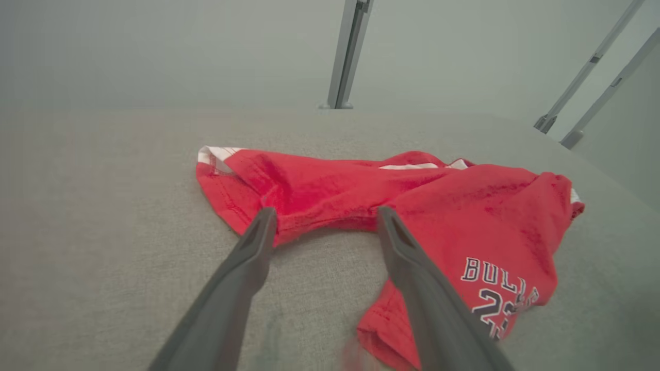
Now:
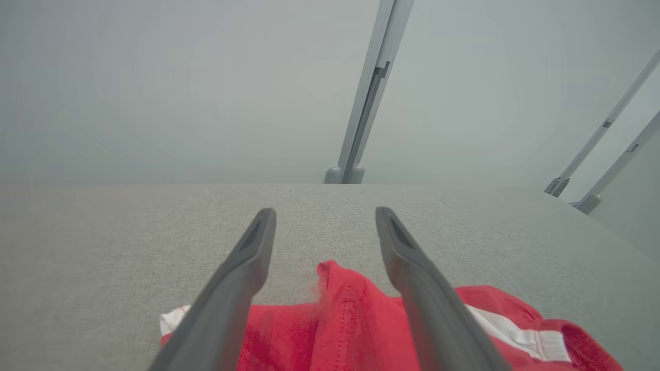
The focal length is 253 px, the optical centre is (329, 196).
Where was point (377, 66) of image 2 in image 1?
[359, 1]
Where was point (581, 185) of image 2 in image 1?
[567, 122]
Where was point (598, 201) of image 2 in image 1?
[581, 136]
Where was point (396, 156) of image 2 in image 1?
[383, 93]
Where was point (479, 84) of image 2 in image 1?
[462, 16]
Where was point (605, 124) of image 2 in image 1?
[593, 60]
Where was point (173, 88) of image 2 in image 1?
[171, 28]
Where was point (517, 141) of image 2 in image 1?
[503, 77]
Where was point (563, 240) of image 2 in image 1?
[511, 147]
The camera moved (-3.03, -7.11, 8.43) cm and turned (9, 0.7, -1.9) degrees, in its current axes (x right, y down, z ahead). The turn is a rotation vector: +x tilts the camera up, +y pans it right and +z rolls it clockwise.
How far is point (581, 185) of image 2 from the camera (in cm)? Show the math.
Match in image 1: (567, 122)
Lens distortion: too large to triangulate
Estimated depth ≈ 98.9 cm
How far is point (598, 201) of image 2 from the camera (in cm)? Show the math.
Match in image 1: (581, 136)
Lens distortion: too large to triangulate
Estimated depth ≈ 90.6 cm
